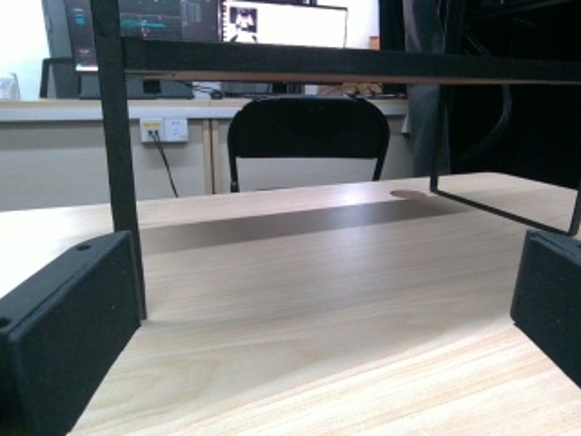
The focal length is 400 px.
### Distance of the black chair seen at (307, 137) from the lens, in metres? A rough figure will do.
approximately 1.05 m

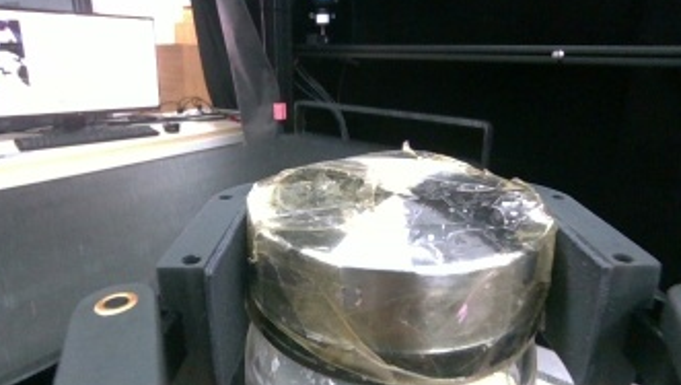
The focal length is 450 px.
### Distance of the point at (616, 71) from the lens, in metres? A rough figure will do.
approximately 0.99 m

